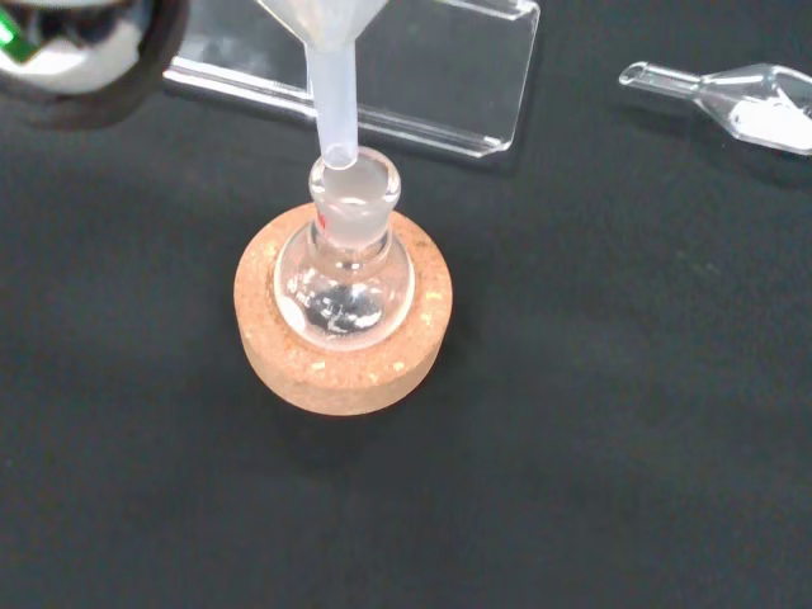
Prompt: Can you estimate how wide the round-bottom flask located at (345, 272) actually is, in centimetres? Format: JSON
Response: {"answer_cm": 4.3}

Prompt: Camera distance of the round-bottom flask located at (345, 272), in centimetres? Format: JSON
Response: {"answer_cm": 25.0}

